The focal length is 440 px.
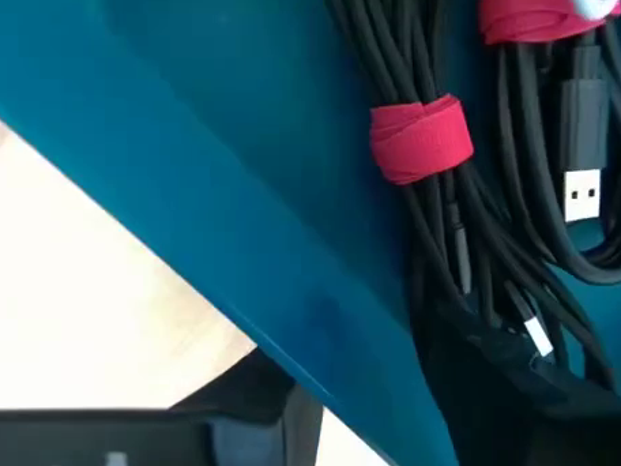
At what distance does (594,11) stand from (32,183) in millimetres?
140

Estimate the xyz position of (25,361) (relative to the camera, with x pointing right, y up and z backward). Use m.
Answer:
(-0.082, -0.037, -0.132)

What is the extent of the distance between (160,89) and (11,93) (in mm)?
43

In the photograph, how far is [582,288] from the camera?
0.416 feet

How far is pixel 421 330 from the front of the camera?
4.40 inches

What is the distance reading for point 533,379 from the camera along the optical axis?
0.063m

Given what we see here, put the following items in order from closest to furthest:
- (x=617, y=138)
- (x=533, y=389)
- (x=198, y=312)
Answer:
1. (x=533, y=389)
2. (x=617, y=138)
3. (x=198, y=312)

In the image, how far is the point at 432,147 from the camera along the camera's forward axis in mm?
100

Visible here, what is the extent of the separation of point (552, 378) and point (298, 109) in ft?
0.290

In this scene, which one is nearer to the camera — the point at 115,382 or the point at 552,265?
the point at 552,265

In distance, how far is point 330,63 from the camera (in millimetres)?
118

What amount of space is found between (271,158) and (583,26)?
0.262ft

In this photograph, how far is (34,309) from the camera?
129 mm

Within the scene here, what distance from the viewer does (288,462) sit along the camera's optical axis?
0.063 metres

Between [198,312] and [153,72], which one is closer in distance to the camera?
[153,72]

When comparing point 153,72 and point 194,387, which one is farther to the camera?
point 194,387

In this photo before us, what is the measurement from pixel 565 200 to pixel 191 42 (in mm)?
101

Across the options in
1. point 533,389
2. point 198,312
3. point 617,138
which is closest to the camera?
point 533,389

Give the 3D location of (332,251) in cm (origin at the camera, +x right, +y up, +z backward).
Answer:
(0.7, -0.5, -12.7)

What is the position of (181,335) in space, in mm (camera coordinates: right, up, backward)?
(-38, -31, -135)

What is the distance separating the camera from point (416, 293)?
0.116 metres

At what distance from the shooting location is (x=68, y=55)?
9.2 cm

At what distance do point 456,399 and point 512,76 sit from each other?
7.3 cm
